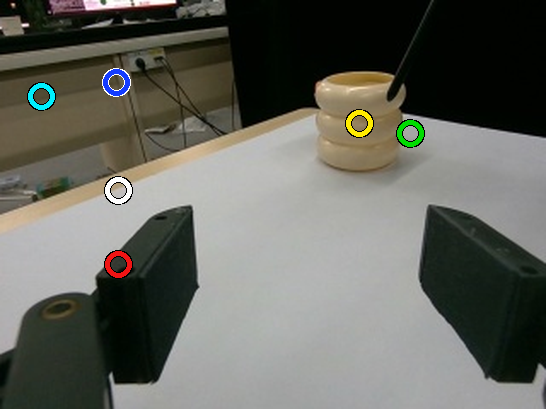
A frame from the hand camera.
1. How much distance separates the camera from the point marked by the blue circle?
Approximately 63 inches
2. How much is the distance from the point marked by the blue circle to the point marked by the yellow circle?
Approximately 58 inches
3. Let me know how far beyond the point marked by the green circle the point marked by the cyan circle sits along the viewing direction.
Approximately 36 inches
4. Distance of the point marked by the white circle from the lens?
Approximately 17 inches
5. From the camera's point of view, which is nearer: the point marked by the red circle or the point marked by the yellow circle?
The point marked by the red circle
